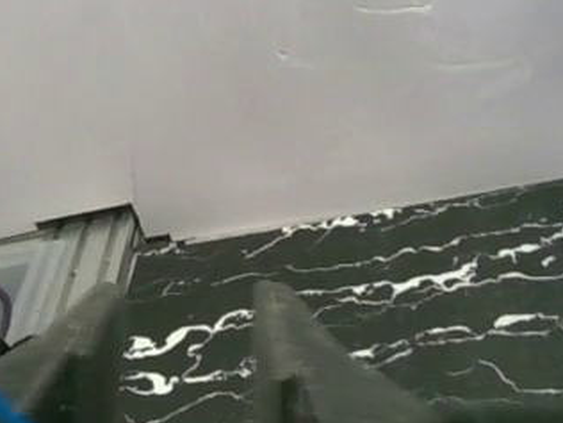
What's the distance to the spot at pixel 227,56 from the camera position? (in m) Just the number. 0.63
What is the depth value of the spot at pixel 145,184? (in m) Just the number. 0.70
is the spot at pixel 266,234 behind the spot at pixel 455,359 depth-wise yes
Estimate the real-world distance between the spot at pixel 364,61 and the spot at pixel 266,234. (in m) Just the number. 0.16
Which is closer to the camera if you compare the spot at pixel 212,49 and the spot at pixel 243,347? spot at pixel 243,347
